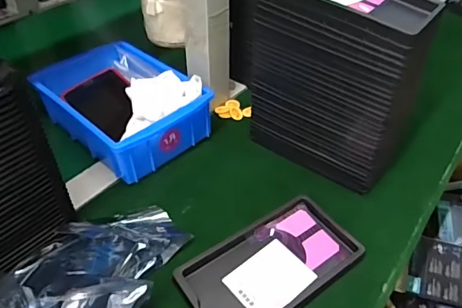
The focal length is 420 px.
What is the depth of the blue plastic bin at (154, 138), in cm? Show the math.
Endpoints: (28, 78), (210, 132)
True size ~ 23.9 cm
Size in the image = sqrt((210 - 28)**2 + (132 - 78)**2) = 190 px
Distance from the camera = focal length * true size / size in the image = 420 * 23.9 / 190 = 52.8 cm
